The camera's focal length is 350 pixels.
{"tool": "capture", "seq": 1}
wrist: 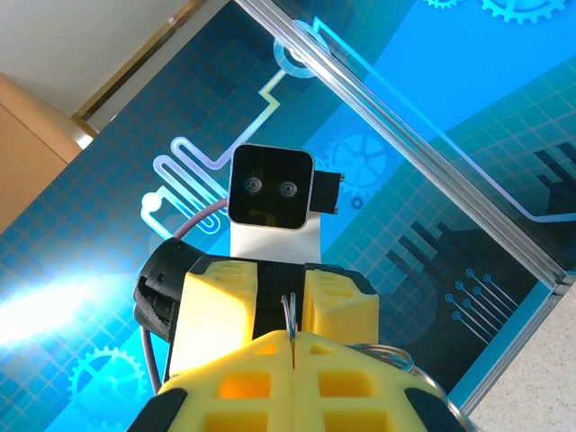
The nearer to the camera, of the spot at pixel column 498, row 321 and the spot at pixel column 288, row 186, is the spot at pixel column 288, row 186.
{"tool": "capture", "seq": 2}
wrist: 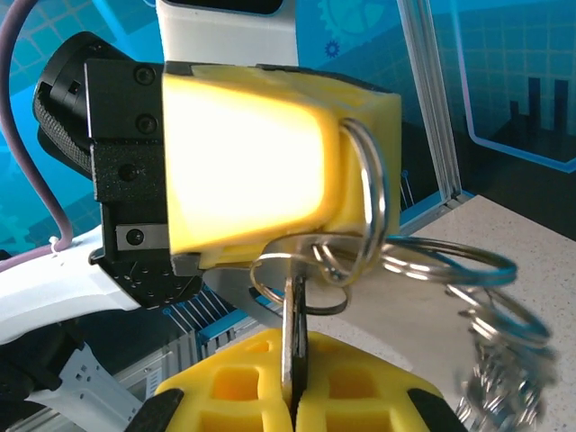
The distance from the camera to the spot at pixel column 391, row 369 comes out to 6.9 cm.
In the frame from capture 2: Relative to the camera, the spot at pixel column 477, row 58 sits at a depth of 62.3 cm.
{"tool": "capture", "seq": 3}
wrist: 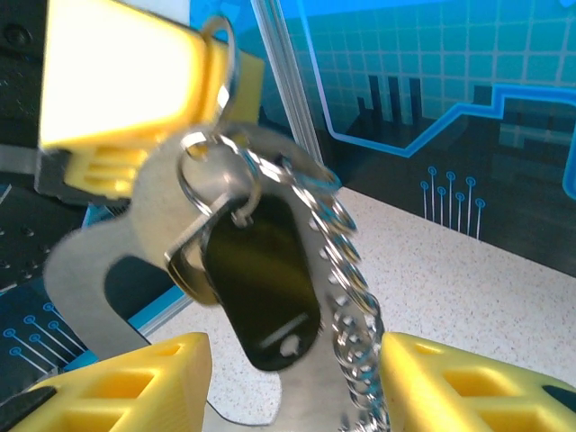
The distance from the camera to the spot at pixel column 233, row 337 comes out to 64.5 cm.
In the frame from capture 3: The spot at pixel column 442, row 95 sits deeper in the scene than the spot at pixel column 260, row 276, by 46.8 cm.
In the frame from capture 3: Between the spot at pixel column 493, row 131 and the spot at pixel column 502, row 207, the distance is 13.3 cm.
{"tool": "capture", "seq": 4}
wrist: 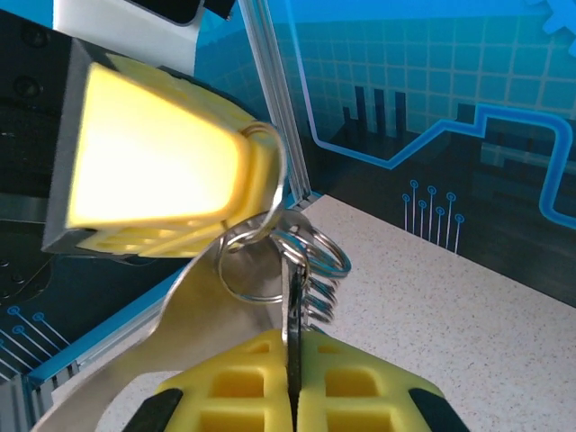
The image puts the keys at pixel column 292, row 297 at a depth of 7.4 cm.
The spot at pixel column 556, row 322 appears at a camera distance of 52.0 cm.
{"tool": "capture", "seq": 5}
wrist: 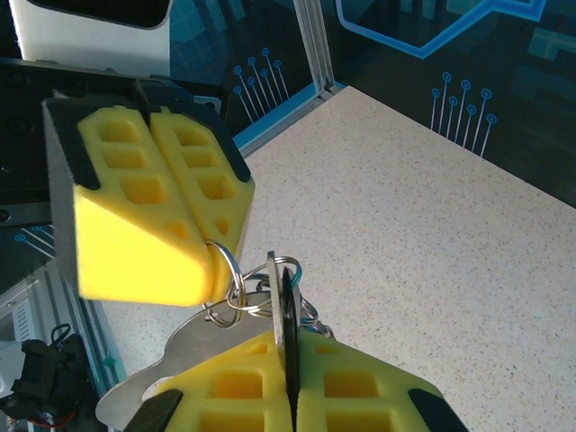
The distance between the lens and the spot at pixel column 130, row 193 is 9.3 cm.
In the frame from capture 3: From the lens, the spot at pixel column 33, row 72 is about 11.3 cm away.
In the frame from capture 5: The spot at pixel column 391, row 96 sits 72.6 cm from the camera.
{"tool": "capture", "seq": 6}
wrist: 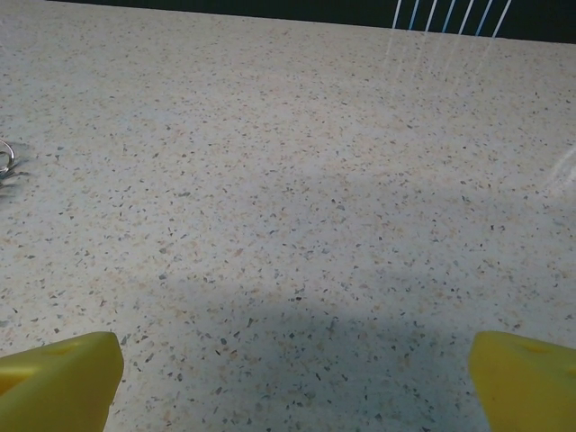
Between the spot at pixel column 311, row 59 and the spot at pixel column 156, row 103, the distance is 15.6 cm.
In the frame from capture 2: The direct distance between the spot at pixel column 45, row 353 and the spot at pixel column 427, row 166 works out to 82.1 cm.
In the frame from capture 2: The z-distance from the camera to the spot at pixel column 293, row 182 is 5.2 cm.
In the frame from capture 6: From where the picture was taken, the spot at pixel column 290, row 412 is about 15.0 cm away.
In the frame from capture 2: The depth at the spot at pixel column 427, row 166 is 86.1 cm.
